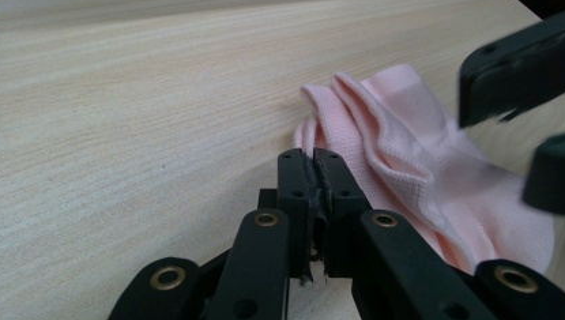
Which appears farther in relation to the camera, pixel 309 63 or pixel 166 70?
pixel 309 63

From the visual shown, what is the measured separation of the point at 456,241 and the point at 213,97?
0.358 feet

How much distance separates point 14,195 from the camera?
0.274 ft

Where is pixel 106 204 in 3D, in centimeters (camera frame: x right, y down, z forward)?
(-5.5, 1.4, 9.1)

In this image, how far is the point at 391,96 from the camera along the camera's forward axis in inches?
6.03

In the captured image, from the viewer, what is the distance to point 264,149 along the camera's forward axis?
0.398 ft

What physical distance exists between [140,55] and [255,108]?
53 mm

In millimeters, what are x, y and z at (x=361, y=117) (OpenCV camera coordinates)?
(32, -17, 120)

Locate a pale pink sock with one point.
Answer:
[428, 165]

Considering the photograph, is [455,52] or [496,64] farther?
[455,52]

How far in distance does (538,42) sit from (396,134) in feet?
0.170

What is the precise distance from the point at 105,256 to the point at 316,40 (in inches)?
5.97

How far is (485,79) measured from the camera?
3.16 inches

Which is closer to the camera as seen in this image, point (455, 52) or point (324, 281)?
point (324, 281)

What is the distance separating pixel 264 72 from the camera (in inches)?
5.69

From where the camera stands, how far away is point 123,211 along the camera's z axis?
0.091 m

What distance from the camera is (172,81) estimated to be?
0.403 ft

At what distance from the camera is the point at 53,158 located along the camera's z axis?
0.302ft
